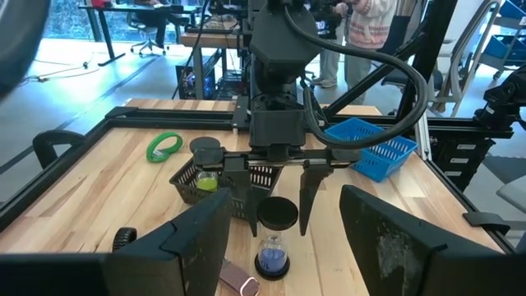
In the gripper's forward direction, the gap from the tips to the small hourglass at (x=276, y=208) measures 6 in.
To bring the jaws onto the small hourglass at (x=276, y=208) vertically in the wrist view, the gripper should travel 4 in down.
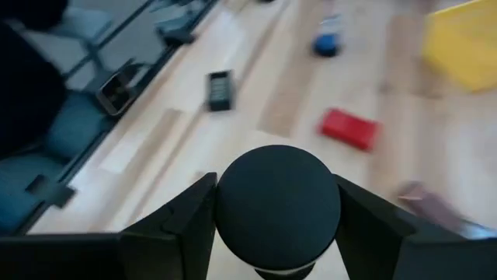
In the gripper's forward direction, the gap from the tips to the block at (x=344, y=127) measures 7 in.
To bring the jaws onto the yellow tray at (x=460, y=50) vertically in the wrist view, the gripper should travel 2 in up.
